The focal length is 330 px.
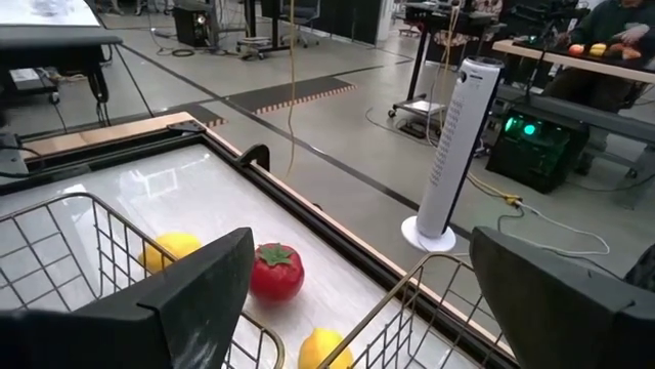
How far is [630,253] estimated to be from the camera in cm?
185.0

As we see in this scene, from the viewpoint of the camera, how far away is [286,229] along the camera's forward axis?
1.670 feet

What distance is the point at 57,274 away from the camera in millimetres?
404

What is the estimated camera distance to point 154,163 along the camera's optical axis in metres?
0.629

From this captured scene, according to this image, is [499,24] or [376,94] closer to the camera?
[499,24]

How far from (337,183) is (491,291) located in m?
2.089

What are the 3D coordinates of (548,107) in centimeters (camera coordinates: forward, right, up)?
(230.8, 150.4, 55.7)

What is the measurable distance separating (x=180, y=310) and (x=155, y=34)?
6.056 metres

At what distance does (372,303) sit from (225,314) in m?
0.352

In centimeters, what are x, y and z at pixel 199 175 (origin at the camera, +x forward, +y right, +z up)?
(60.9, -24.3, 2.1)

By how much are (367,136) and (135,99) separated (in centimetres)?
211.0

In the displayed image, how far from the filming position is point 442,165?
155.9 centimetres

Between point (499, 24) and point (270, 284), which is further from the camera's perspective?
point (499, 24)

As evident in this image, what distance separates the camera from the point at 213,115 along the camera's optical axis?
9.394 ft

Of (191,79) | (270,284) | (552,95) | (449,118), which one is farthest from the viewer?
(191,79)

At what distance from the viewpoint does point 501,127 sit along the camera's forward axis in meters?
2.447

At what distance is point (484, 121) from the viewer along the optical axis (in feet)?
4.693
